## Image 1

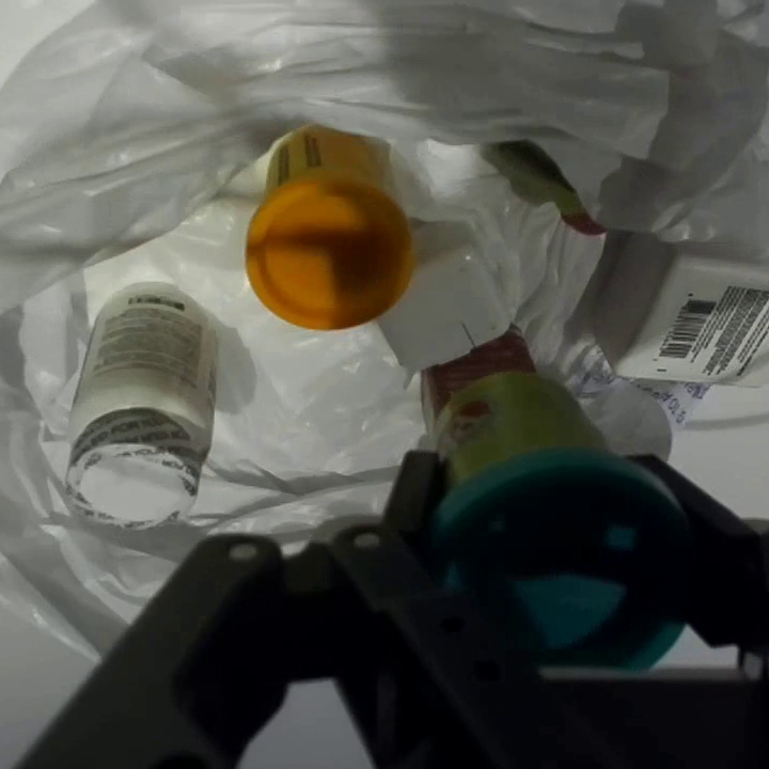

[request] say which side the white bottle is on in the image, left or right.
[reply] left
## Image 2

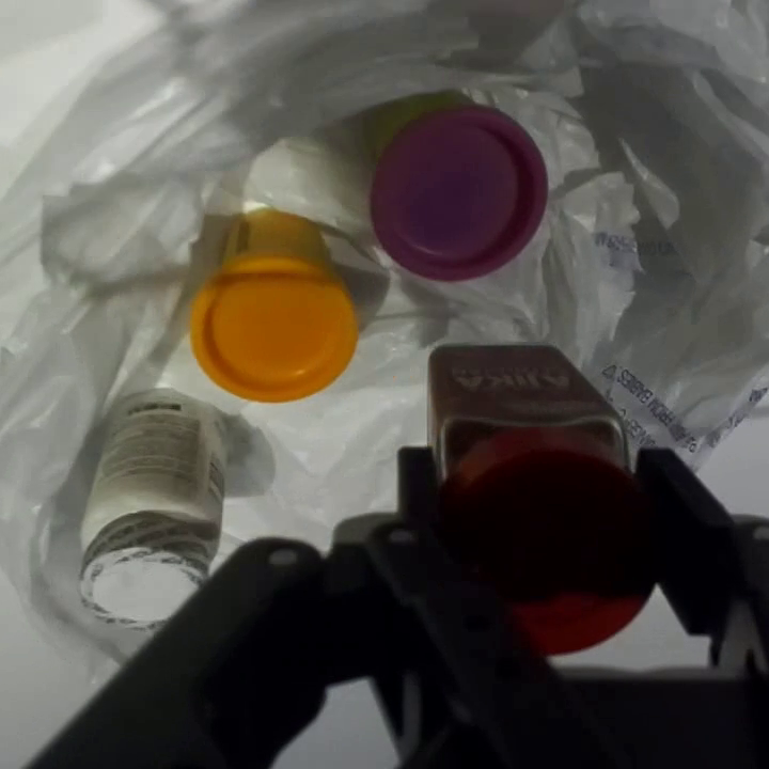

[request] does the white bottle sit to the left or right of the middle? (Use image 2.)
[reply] left
